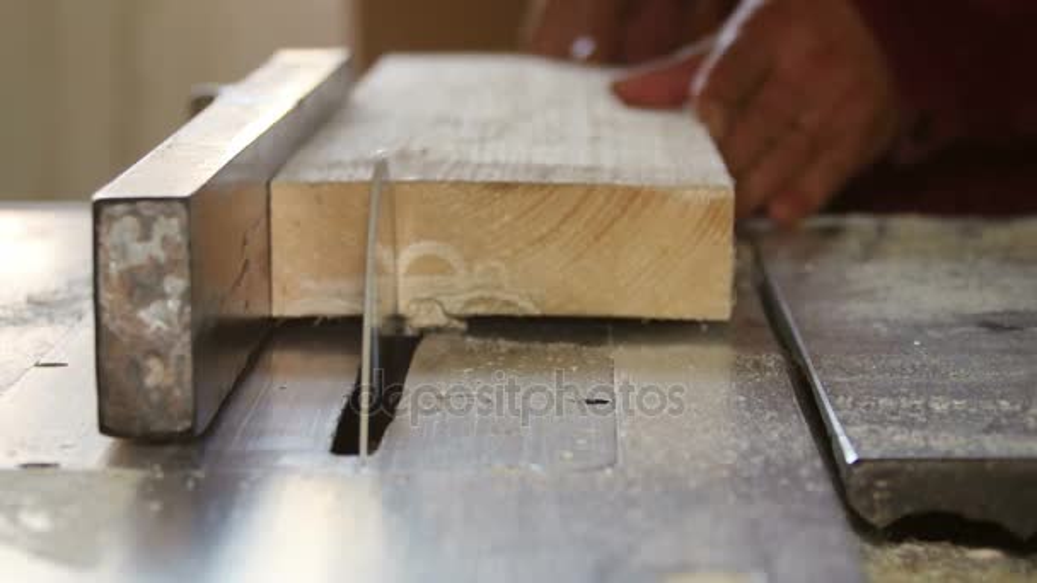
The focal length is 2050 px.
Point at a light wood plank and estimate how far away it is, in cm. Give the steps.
Pixel: (507, 198)
Edge pixels: (275, 184), (732, 208)
Span in the image = √((732 - 275)² + (208 - 184)²) = 458 px
Real span ≈ 14.5 cm
Depth = focal length · real span / span in the image = 2050 · 14.5 / 458 = 64.9 cm
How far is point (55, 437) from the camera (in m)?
0.570
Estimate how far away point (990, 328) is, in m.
0.642
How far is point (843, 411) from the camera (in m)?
0.574
